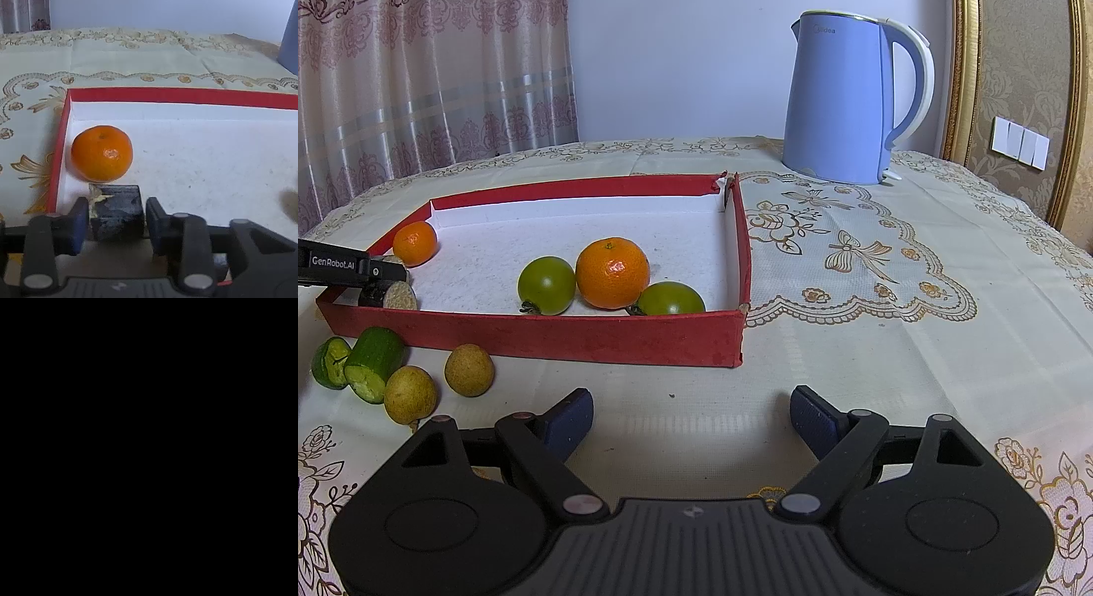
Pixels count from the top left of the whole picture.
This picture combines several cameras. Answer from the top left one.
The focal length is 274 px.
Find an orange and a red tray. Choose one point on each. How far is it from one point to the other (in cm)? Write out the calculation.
Orange: pixel (101, 154), depth ≈ 18.3 cm
Red tray: pixel (184, 95), depth ≈ 26.2 cm
Gap in the image plane ≈ 9.2 cm
Depth gap = 26.2 - 18.3 = 7.9 cm
Distance = √(gap in the image plane² + depth gap²) = √(9.2² + 7.9²) = 12.1 cm
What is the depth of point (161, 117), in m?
0.267
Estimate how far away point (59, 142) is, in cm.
19.1
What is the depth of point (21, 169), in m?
0.210
